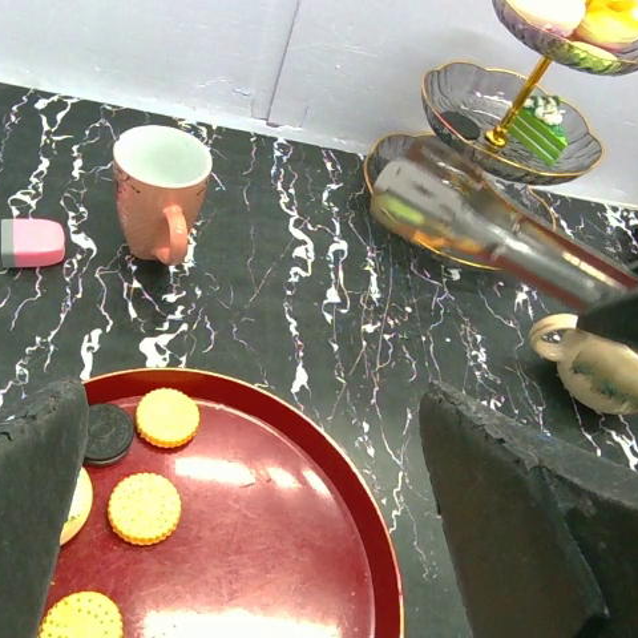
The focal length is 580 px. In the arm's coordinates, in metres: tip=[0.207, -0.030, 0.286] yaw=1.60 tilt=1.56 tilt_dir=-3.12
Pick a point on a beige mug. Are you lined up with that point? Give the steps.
Beige mug: pixel (164, 160)
Spot straight below the gripper: (155, 622)
Gap right in the picture ≈ -0.038 m
Gap up in the picture ≈ 0.333 m
Picture right, in the arm's axes = (cos(yaw), sin(yaw)) = (cos(1.60), sin(1.60)) = (-0.029, 1.000)
Picture up, in the arm's axes = (-sin(yaw), cos(yaw)) = (-1.000, -0.029)
Move = gap right × picture right + gap up × picture up = -0.038 × (-0.029, 1.000) + 0.333 × (-1.000, -0.029) = (-0.332, -0.048) m
New position = tip + move = (0.207, -0.030) + (-0.332, -0.048) = (-0.125, -0.078) m
Length of the move = √((-0.332)² + (-0.048)²) = 0.335 m
Lined up (within 0.02 m)? 0.335 ≥ 0.02, so no
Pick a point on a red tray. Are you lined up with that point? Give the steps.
Red tray: pixel (273, 565)
Spot straight below the gripper: (155, 622)
Gap right in the picture ≈ 0.076 m
Gap up in the picture ≈ 0.039 m
Picture right, in the arm's axes = (cos(yaw), sin(yaw)) = (cos(1.60), sin(1.60)) = (-0.029, 1.000)
Picture up, in the arm's axes = (-sin(yaw), cos(yaw)) = (-1.000, -0.029)
Move = gap right × picture right + gap up × picture up = 0.076 × (-0.029, 1.000) + 0.039 × (-1.000, -0.029) = (-0.041, 0.075) m
New position = tip + move = (0.207, -0.030) + (-0.041, 0.075) = (0.166, 0.045) m
Length of the move = √((-0.041)² + 0.075²) = 0.085 m
Lined up (within 0.02 m)? 0.085 ≥ 0.02, so no
